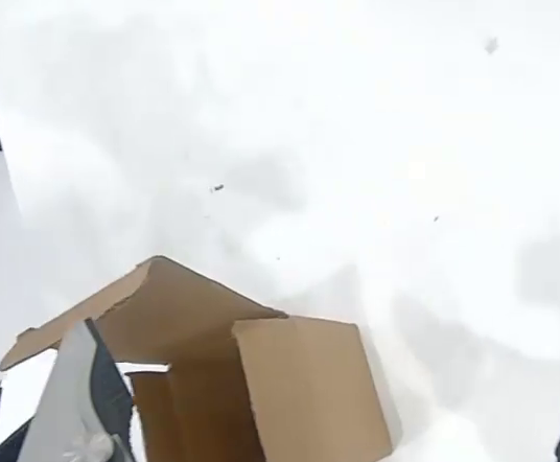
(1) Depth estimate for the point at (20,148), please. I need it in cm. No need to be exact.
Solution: I'd say 53 cm.
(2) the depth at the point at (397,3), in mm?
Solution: The camera is 331 mm from the point at (397,3).
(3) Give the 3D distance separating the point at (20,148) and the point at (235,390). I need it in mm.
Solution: Roughly 379 mm.
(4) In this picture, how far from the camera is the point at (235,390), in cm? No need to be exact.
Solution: Its depth is about 27 cm.
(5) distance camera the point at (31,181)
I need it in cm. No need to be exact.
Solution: That's 51 cm.
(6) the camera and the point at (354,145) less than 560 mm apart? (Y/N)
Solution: Y
